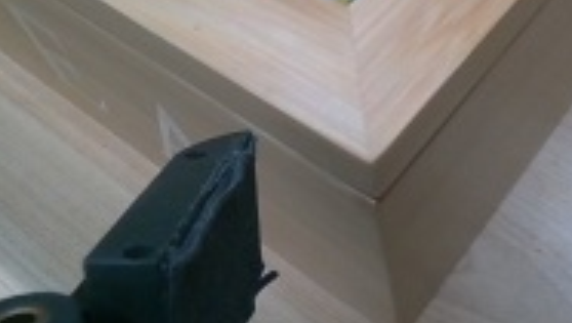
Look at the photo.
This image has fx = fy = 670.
**Relative to the spot at x=176, y=189, how far back does the spot at x=484, y=210 sit? I need it in cm. Tell me briefly.**
Around 9.0 cm, I think.

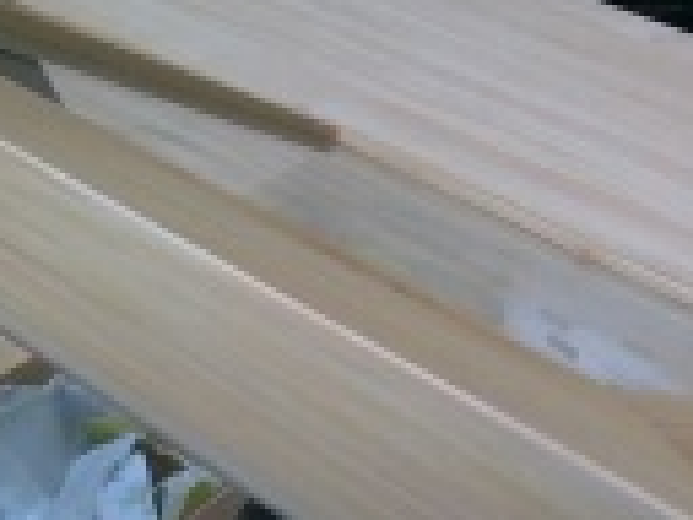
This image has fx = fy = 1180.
**Relative to the spot at x=338, y=473, how far back does the spot at x=554, y=213 sit? I need it in cm. Tell me briefly.**
Around 38.8 cm, I think.

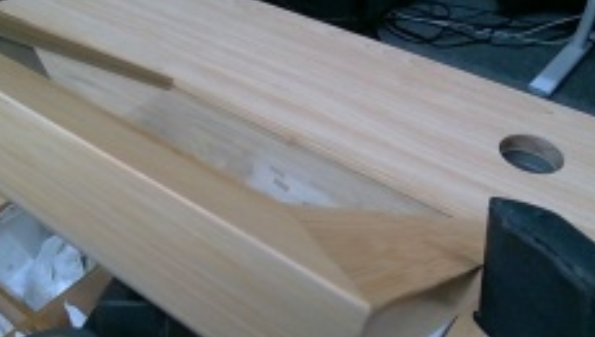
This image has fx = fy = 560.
**Relative to the spot at x=477, y=110, how far back does the spot at x=456, y=6 sit? I need it in cm. Tell me briefly.**
Around 175.0 cm, I think.

